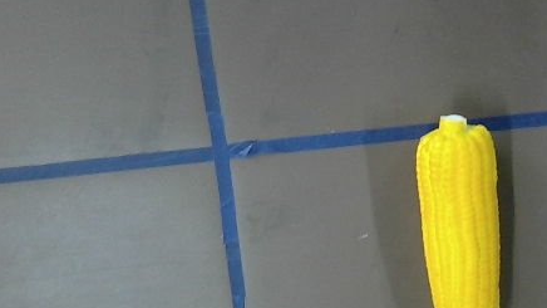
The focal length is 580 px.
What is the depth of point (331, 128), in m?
0.391
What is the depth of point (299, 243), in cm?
40.9
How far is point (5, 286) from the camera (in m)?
0.408
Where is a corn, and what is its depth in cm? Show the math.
Position in the image: (456, 159)
Edges: (424, 254), (498, 251)
Apparent size = √((498 - 424)² + (254 - 251)²) = 74 px
Actual size ≈ 4.7 cm
Distance = focal length × actual size / apparent size = 580 × 4.7 / 74 = 36.8 cm
